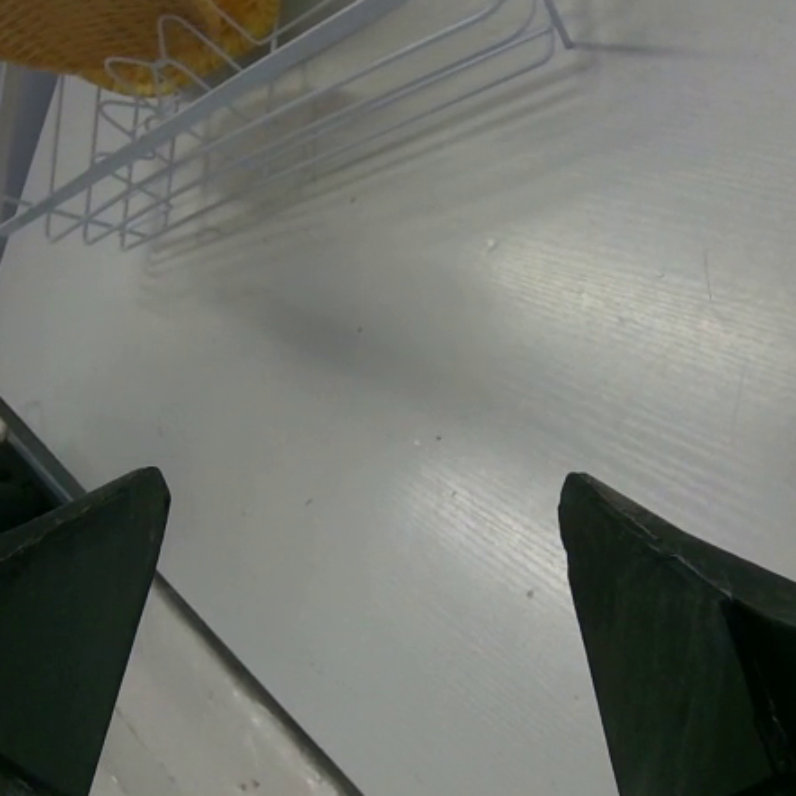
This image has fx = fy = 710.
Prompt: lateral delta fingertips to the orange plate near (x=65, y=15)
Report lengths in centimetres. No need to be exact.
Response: Left by 20 cm.

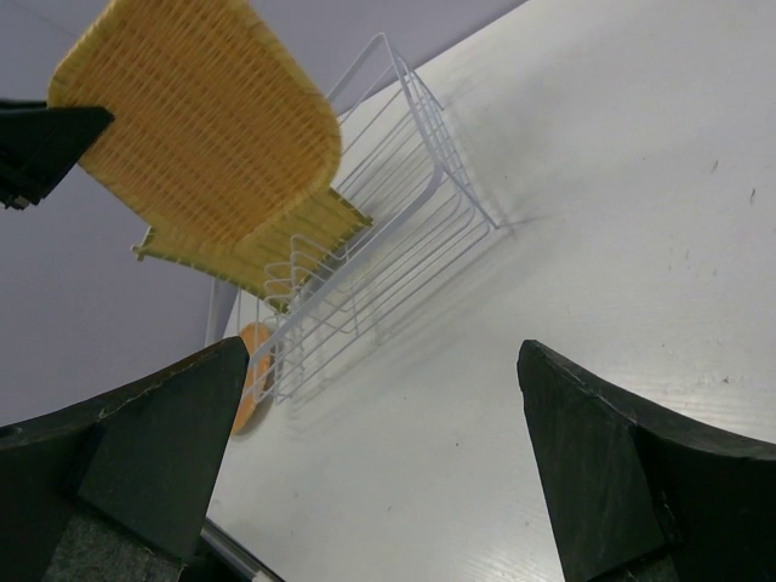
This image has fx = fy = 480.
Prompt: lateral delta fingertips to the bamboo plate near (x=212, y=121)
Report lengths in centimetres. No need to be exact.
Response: Left by 15 cm.

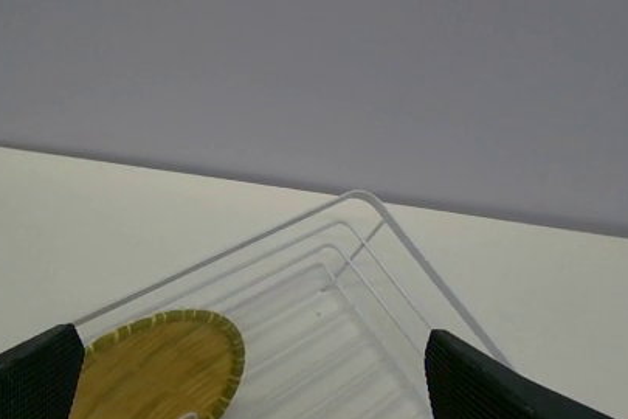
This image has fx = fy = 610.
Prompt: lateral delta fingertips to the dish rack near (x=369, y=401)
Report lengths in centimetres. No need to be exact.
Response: Right by 9 cm.

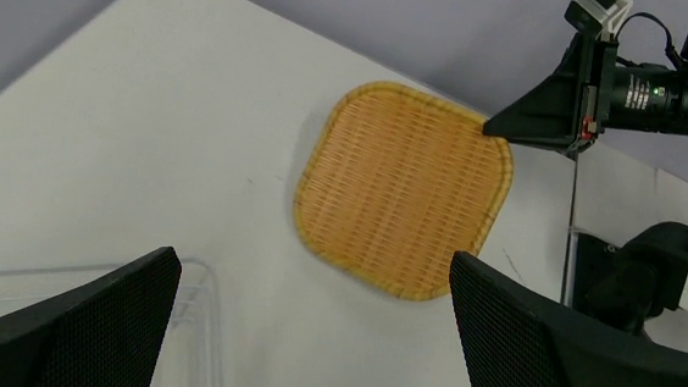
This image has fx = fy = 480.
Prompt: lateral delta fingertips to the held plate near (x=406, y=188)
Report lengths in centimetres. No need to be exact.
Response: Right by 8 cm.

